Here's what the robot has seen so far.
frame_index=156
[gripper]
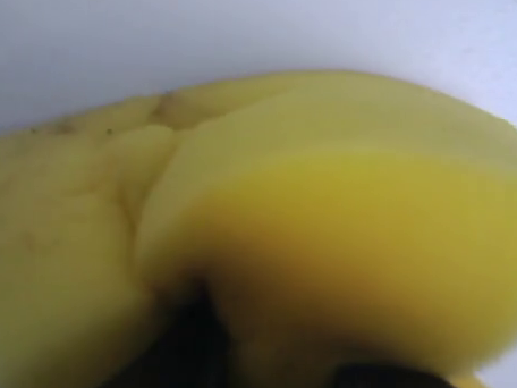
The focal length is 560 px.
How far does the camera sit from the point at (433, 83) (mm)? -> About 118mm.
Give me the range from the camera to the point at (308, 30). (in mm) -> About 114mm.
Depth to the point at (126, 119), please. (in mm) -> About 106mm.
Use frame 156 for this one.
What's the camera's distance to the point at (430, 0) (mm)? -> About 113mm.
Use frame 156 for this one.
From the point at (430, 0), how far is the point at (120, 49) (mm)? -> About 64mm.
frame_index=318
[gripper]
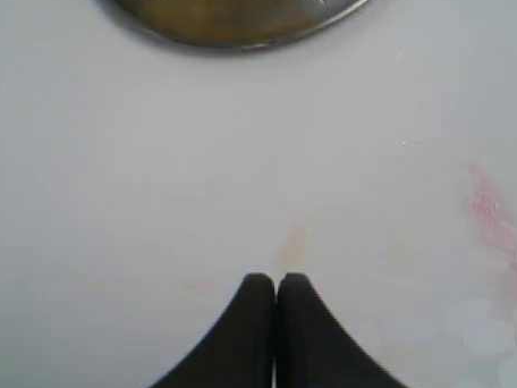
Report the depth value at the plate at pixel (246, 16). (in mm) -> About 385mm.
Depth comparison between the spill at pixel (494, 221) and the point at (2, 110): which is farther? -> The point at (2, 110).
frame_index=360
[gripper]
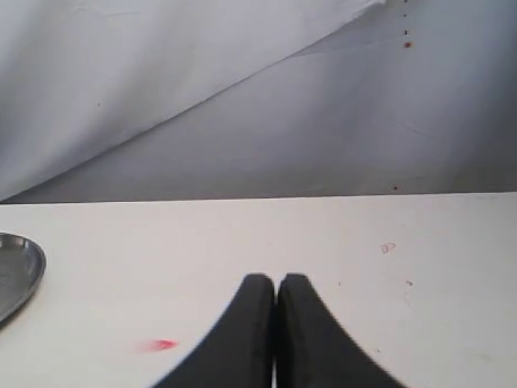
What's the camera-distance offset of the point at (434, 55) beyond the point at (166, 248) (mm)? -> About 110mm.
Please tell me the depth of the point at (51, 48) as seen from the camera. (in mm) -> About 771mm.
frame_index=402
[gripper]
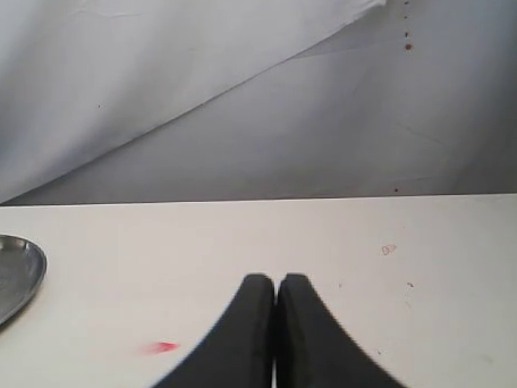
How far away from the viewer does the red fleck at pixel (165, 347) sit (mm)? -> About 461mm.
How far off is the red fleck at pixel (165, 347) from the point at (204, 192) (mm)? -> About 419mm.
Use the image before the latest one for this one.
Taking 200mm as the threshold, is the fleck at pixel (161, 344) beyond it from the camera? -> Yes.
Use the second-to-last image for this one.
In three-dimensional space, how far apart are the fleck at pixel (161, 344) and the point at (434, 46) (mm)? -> About 508mm.
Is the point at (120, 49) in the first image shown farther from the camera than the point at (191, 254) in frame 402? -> No.
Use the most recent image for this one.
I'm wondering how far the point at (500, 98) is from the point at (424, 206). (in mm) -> About 203mm.
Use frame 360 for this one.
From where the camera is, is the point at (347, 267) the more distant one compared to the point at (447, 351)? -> Yes.
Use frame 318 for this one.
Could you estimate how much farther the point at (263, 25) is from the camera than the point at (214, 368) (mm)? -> About 297mm.
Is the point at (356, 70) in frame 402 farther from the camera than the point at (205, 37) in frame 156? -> Yes.
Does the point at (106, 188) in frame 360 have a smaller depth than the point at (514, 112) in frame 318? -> No.
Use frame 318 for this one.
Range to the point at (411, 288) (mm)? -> About 313mm.
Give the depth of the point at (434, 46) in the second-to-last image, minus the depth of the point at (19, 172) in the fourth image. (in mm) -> -157mm.
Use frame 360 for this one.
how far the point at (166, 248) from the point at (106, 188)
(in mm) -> About 305mm.
